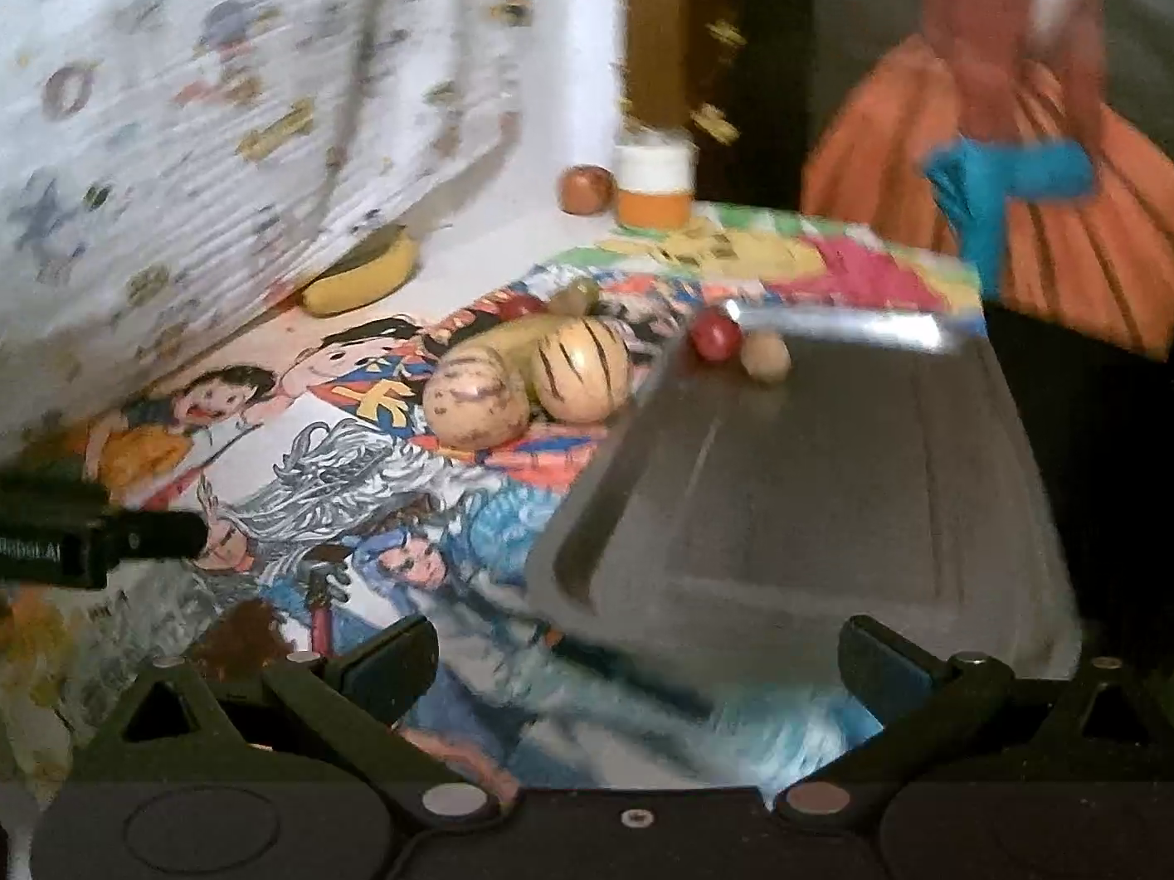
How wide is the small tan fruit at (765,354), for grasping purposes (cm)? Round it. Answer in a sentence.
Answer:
To grasp the small tan fruit at (765,354), the gripper must open about 3 cm.
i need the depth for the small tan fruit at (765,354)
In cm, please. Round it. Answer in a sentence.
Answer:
Relative to the camera, the small tan fruit at (765,354) sits at a depth of 34 cm.
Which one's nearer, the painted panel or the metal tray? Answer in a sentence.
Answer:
The nearer to the camera, of the painted panel and the metal tray, is the metal tray.
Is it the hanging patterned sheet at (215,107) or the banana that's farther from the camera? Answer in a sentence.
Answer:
Between the hanging patterned sheet and the banana, the one lying at greater depth is the banana.
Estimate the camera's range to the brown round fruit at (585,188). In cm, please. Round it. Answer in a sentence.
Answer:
The distance between the camera and the brown round fruit at (585,188) comes out to 65 cm.
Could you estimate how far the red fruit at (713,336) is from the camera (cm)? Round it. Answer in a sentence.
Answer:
From where the picture was taken, the red fruit at (713,336) is about 37 cm away.
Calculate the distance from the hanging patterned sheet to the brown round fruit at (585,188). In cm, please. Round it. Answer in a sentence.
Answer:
Going straight from the hanging patterned sheet to the brown round fruit at (585,188) covers 43 cm.
